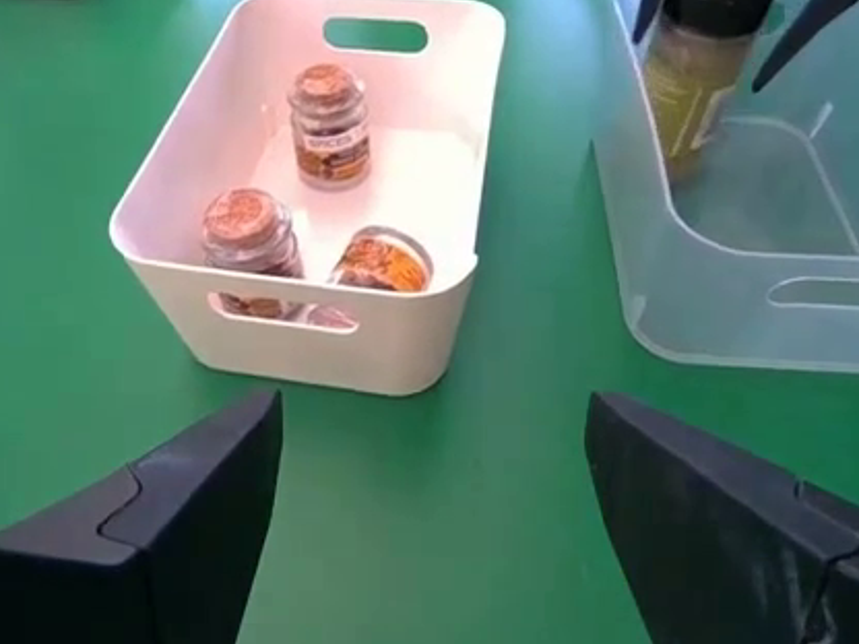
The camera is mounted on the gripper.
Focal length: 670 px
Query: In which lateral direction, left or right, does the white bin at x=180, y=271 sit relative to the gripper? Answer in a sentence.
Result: Horizontally, the white bin at x=180, y=271 is offset from the gripper to the left.
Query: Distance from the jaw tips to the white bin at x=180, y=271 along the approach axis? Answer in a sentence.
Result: Looking down the gripper's axis, the fingertips are behind the white bin at x=180, y=271 by 0.13 m.
